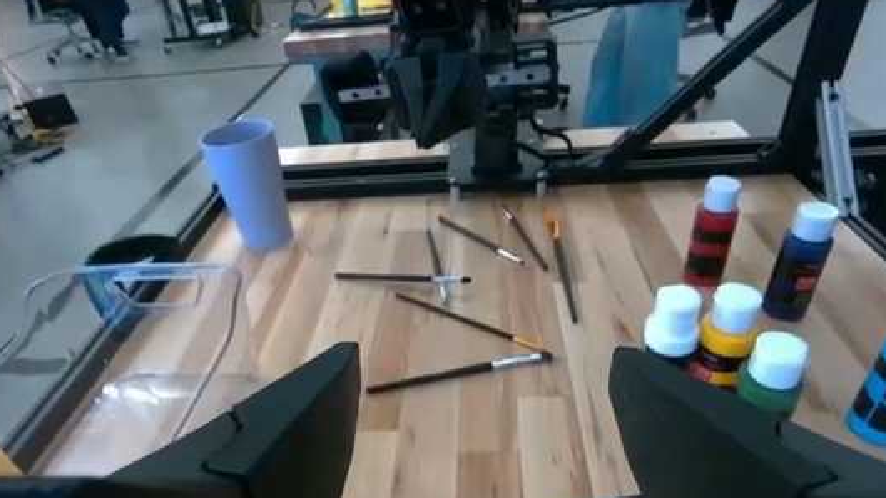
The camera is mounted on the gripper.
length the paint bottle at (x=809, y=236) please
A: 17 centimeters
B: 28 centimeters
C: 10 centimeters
C: 10 centimeters
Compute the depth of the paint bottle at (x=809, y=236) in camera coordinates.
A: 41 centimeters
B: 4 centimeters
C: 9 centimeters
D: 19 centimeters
A: 41 centimeters
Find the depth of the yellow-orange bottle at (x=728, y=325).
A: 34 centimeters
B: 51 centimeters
A: 34 centimeters
